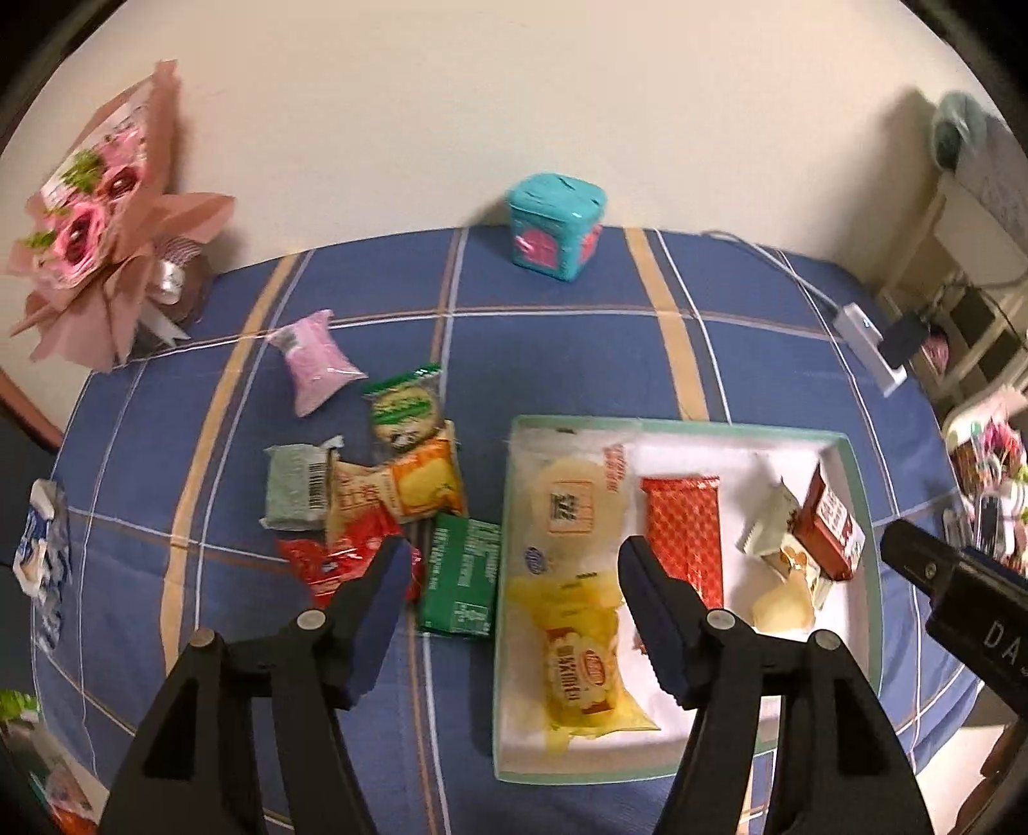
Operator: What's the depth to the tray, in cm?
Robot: 27.6 cm
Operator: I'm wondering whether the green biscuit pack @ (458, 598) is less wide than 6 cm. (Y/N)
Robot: Y
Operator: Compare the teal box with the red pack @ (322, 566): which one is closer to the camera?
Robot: the red pack
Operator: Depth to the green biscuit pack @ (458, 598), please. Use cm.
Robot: 21.4 cm
